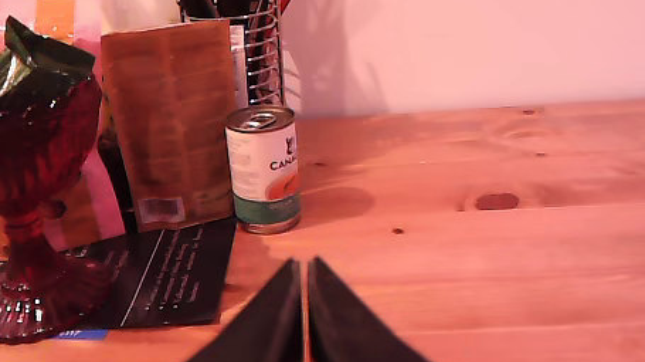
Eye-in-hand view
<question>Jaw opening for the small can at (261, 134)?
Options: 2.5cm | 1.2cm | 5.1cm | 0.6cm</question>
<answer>5.1cm</answer>
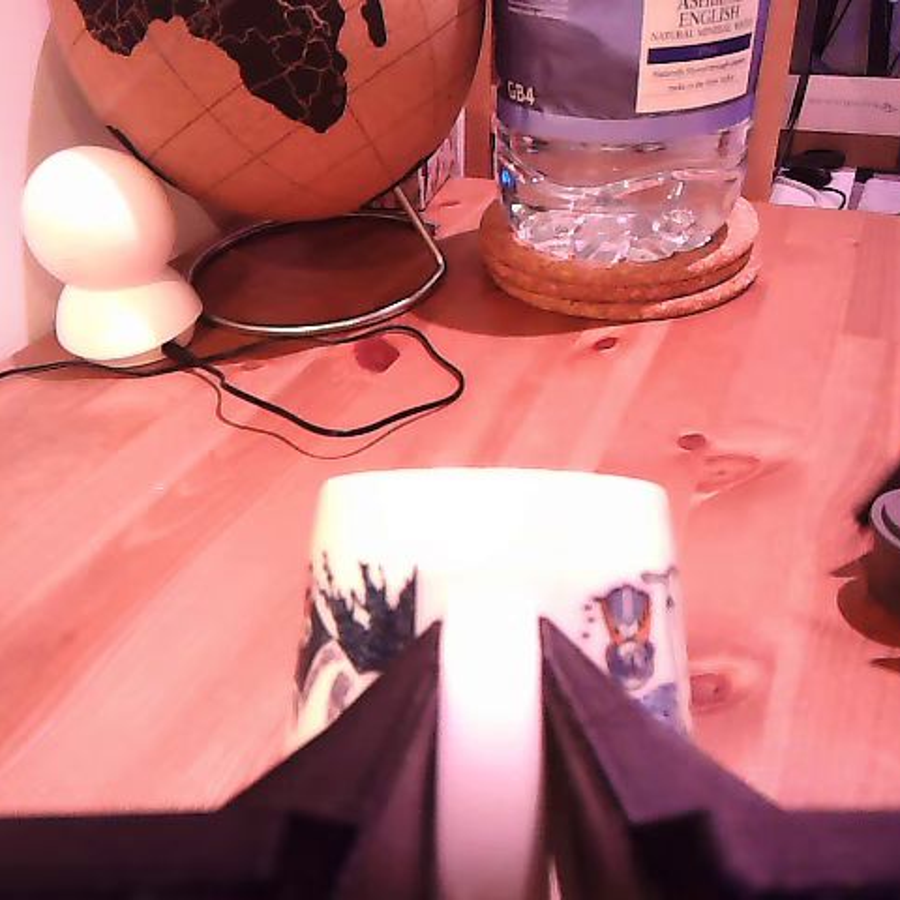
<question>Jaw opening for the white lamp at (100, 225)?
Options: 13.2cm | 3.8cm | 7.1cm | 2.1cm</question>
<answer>7.1cm</answer>
